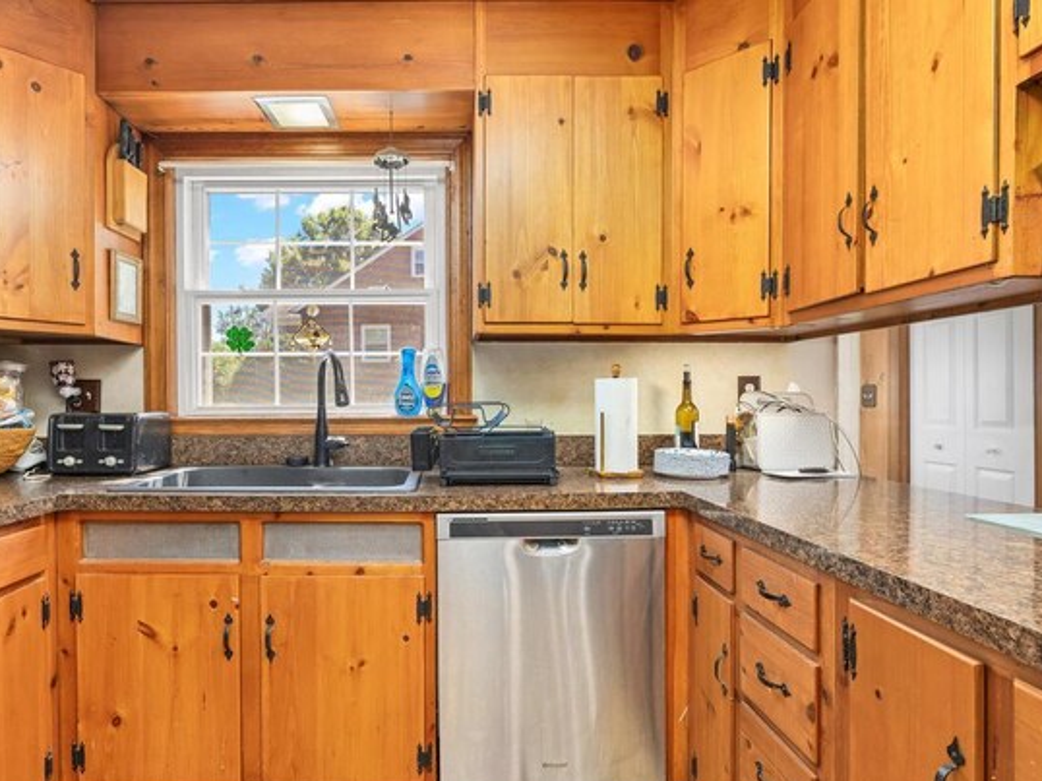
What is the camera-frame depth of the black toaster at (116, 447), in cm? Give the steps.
Opposite edges: (45, 444), (171, 444)
Actual size across the line of sight ≈ 39.4 cm
Size in the image = 171 - 45 = 126 px
Focal length ≈ 720 px
Depth = focal length * actual size / size in the image = 720 * 39.4 / 126 = 225.1 cm
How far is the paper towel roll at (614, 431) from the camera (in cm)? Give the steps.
Opposite edges: (617, 376), (616, 475)
Actual size across the line of sight ≈ 30.9 cm
Size in the image = sqrt((617 - 616)^2 + (475 - 376)^2) = 99 px
Depth = focal length * actual size / size in the image = 720 * 30.9 / 99 = 224.7 cm
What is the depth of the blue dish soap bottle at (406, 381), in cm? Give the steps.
Opposite edges: (404, 346), (409, 417)
Actual size across the line of sight ≈ 25.6 cm
Size in the image = sqrt((409 - 404)^2 + (417 - 346)^2) = 71 px
Depth = focal length * actual size / size in the image = 720 * 25.6 / 71 = 259.6 cm
